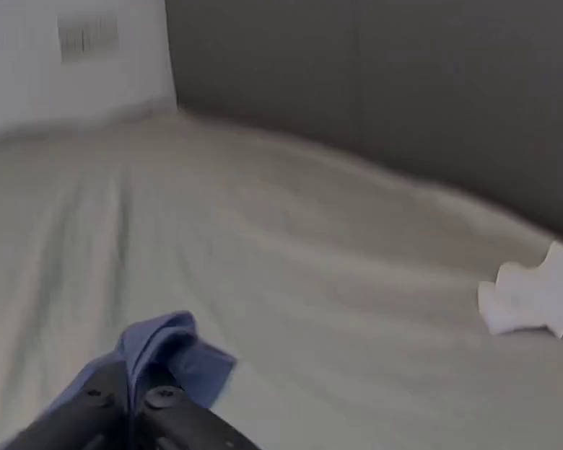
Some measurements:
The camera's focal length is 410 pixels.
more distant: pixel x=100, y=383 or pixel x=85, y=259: pixel x=85, y=259
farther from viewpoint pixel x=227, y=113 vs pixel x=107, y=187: pixel x=227, y=113
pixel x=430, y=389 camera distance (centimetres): 27
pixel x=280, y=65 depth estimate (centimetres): 74
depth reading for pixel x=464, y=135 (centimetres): 51
